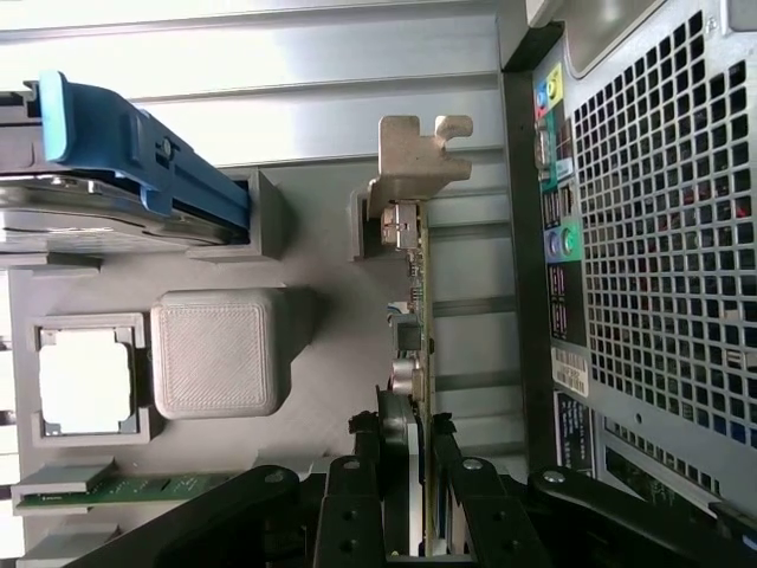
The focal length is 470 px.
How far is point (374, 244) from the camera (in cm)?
22.6
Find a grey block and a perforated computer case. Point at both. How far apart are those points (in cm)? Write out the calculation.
Grey block: pixel (219, 348), depth ≈ 10.2 cm
Perforated computer case: pixel (662, 237), depth ≈ 14.2 cm
Gap in the image plane ≈ 12.6 cm
Depth gap = 14.2 − 10.2 = 4.0 cm
Total distance = √(gap in the image plane² + depth gap²) = √(12.6² + 4.0²) = 13.2 cm
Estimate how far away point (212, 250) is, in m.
0.205
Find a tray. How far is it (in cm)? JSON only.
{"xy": [314, 392], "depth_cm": 24.5}
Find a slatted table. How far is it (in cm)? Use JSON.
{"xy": [297, 71], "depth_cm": 24.6}
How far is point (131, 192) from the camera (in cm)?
11.0
